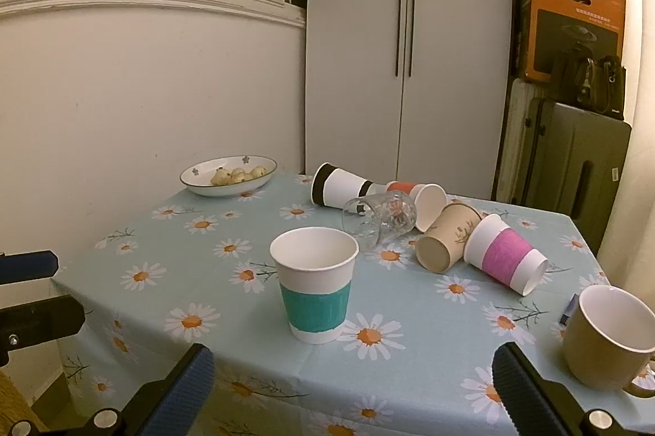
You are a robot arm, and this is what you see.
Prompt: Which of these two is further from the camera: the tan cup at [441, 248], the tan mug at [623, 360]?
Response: the tan cup

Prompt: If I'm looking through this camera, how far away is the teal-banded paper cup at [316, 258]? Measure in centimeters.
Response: 31.6 centimeters

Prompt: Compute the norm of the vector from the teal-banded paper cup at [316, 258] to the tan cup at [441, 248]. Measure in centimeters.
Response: 16.5 centimeters

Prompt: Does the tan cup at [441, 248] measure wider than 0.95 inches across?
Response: yes

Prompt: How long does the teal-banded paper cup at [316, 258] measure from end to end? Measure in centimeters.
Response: 10.5 centimeters

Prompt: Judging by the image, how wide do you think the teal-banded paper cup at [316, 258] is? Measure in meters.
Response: 0.061 meters

